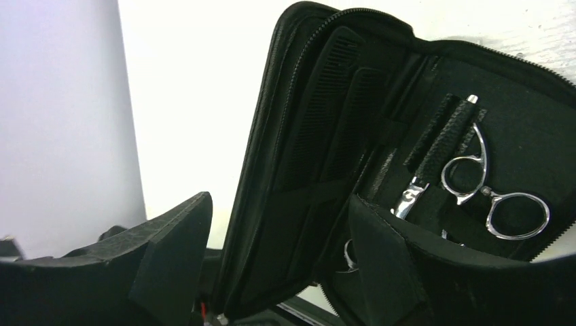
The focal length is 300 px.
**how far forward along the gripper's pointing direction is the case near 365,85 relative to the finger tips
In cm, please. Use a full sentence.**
Measured along the approach axis, the fingertips are short of the case near 365,85 by 6.0 centimetres.

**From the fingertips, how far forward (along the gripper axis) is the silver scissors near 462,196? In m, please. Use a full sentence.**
In the pointing direction, the distance still to close between the jaws and the silver scissors near 462,196 is 0.015 metres.

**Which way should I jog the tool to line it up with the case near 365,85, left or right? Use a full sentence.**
To grasp the case near 365,85, the jaws have to slide right.

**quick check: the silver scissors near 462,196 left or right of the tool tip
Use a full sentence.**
Compared with the jaws, the silver scissors near 462,196 is off to the right.

